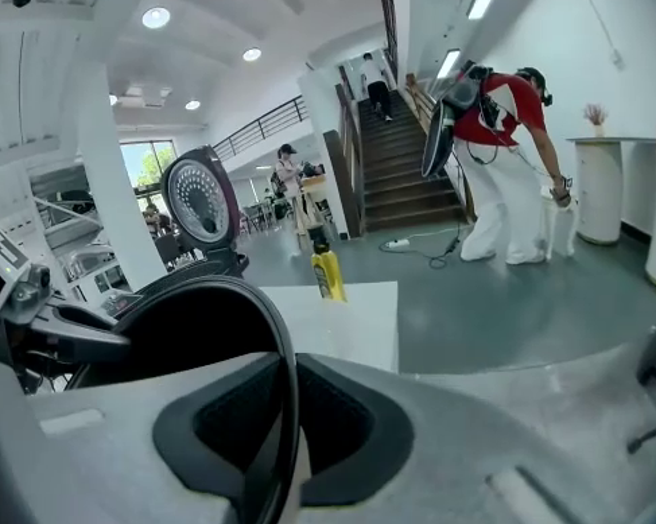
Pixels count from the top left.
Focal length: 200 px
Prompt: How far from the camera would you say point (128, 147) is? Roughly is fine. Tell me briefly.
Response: From the viewpoint of this photo, point (128, 147) is 374cm away.

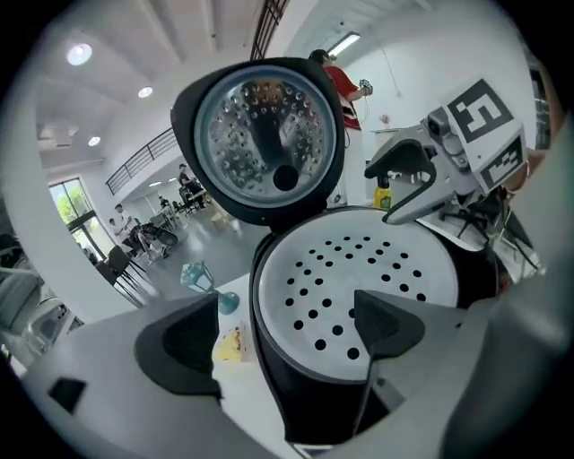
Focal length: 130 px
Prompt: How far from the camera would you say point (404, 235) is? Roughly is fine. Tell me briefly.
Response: From the viewpoint of this photo, point (404, 235) is 14cm away.

